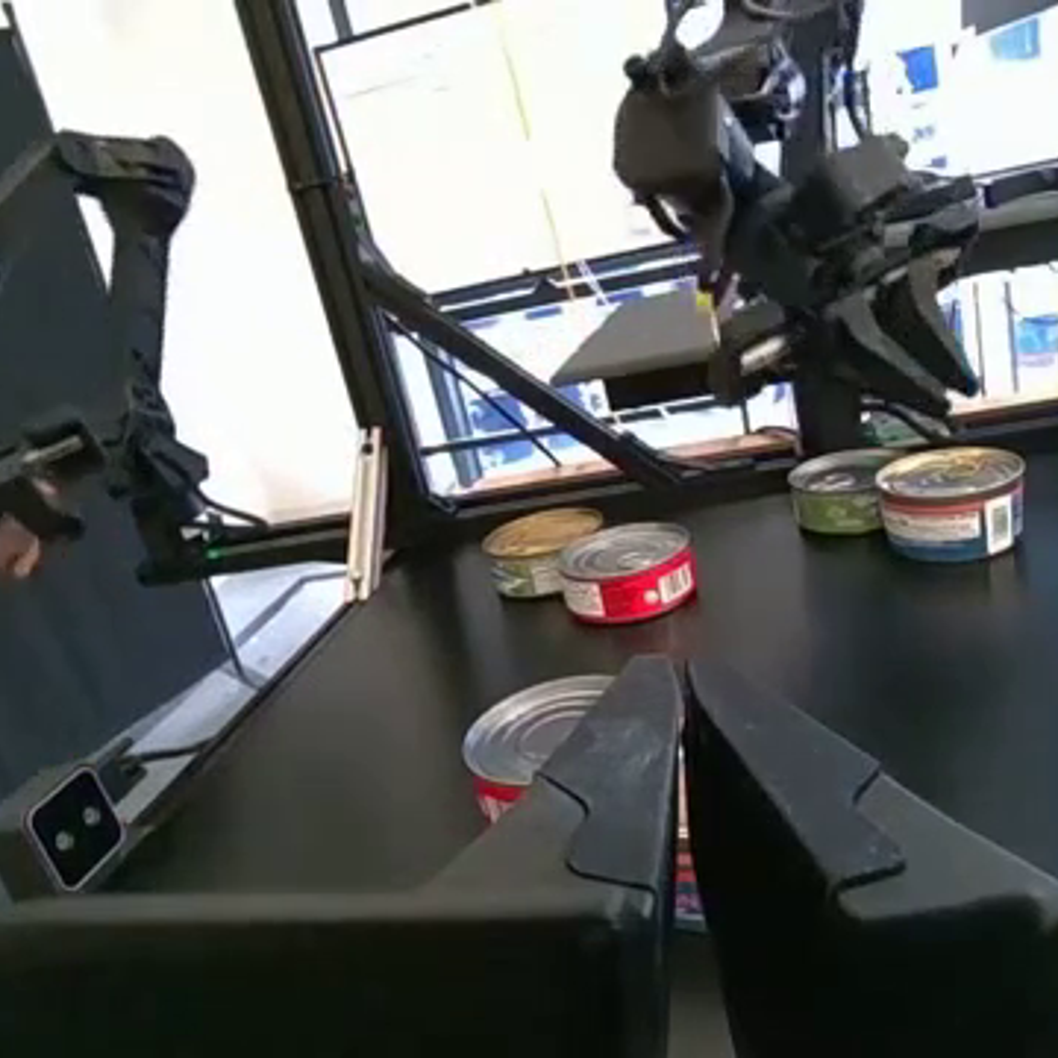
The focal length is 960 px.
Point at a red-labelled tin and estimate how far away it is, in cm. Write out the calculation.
Pixel: (627, 568)
Edges: (564, 584), (692, 563)
Span in the image = sqrt((692 - 564)^2 + (584 - 563)^2) = 130 px
Physical span ≈ 7.7 cm
Depth = focal length * physical span / span in the image = 960 * 7.7 / 130 = 56.9 cm
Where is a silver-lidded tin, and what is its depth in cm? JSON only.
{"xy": [836, 495], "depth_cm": 61.8}
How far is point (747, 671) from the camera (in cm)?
49.1
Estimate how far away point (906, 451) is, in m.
0.70
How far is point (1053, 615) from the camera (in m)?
0.48
